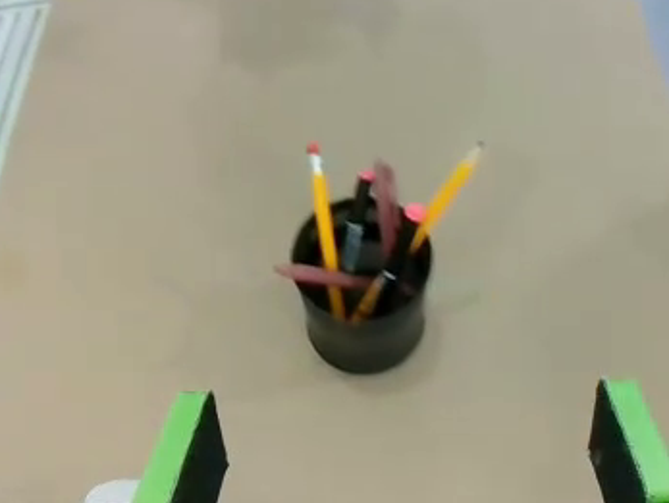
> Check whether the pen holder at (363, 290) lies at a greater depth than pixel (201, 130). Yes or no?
No.
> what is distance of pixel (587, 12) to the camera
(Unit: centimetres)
Roughly 62.1cm.
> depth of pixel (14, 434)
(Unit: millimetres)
Roughly 465mm.
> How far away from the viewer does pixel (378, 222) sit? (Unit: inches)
Roughly 16.9in.
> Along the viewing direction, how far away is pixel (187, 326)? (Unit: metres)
Roughly 0.499m.
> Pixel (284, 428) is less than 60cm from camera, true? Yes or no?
Yes.
